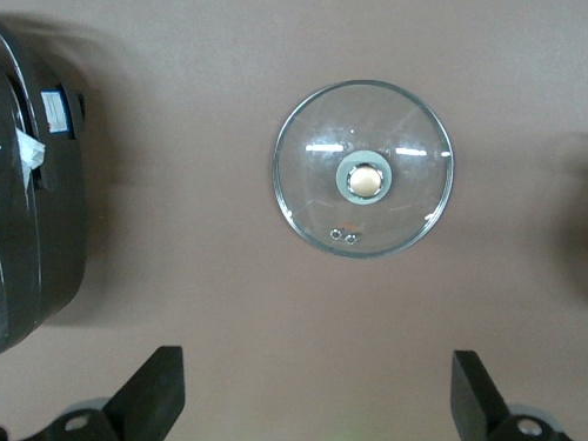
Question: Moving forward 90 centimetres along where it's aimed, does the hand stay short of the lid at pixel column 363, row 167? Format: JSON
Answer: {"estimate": false}

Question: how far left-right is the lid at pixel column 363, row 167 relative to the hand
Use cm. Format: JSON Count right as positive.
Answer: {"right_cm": 3.0}

